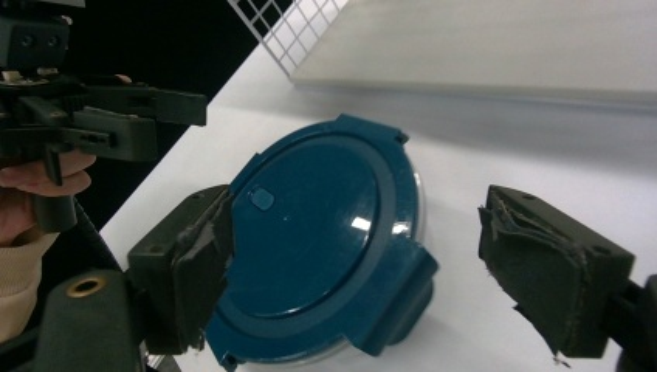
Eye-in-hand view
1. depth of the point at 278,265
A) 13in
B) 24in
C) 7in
C
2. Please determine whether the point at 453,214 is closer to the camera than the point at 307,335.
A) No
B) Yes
A
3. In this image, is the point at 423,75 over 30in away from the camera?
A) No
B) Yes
A
